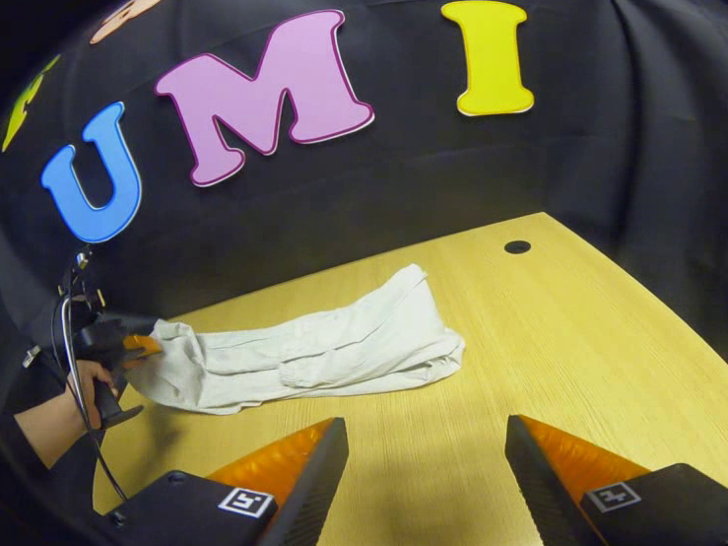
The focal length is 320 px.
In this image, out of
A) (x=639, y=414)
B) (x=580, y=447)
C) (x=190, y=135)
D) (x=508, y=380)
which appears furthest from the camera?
(x=190, y=135)

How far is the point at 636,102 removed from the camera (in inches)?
15.67

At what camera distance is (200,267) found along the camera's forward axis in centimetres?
71.0

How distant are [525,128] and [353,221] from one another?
430 millimetres

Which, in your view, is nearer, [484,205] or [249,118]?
[249,118]

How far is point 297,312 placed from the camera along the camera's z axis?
0.64 metres

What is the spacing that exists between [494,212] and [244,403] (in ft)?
2.22

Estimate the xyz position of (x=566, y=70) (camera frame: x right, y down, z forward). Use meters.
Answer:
(0.377, -0.486, 0.412)

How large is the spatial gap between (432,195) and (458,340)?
370 millimetres

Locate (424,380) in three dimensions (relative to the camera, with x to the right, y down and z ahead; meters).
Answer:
(0.075, 0.160, 0.383)

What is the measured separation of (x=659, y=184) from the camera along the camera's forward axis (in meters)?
0.43

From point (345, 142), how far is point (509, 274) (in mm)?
411

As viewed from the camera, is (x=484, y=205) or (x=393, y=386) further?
(x=484, y=205)

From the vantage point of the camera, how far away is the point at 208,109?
0.46 m

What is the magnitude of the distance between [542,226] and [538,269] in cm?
18.5

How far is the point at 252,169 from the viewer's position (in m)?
0.56

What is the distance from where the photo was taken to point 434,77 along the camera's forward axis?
0.45m

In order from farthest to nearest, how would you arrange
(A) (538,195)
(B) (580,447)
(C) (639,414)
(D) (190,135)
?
1. (A) (538,195)
2. (D) (190,135)
3. (C) (639,414)
4. (B) (580,447)

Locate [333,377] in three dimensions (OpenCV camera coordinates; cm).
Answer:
(-4.7, 16.5, 41.9)

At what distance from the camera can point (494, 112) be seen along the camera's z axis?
501 mm

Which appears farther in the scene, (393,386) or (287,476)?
(393,386)

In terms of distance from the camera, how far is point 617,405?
23.9cm

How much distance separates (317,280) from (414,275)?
30.3 centimetres
